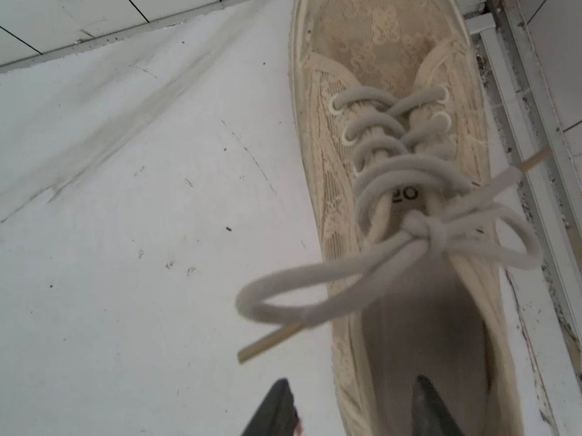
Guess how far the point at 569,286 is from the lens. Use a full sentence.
Along the camera's viewing axis, the point at 569,286 is 16.5 cm out.
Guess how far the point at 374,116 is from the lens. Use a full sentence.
Along the camera's viewing axis, the point at 374,116 is 13.1 cm out.
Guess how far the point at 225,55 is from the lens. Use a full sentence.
Along the camera's viewing axis, the point at 225,55 is 21.7 cm out.
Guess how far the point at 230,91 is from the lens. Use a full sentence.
Along the camera's viewing axis, the point at 230,91 is 21.4 cm out.
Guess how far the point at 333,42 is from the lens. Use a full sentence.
Along the camera's viewing axis, the point at 333,42 is 15.1 cm out.
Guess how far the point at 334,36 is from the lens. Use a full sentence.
Along the camera's viewing axis, the point at 334,36 is 15.1 cm out.
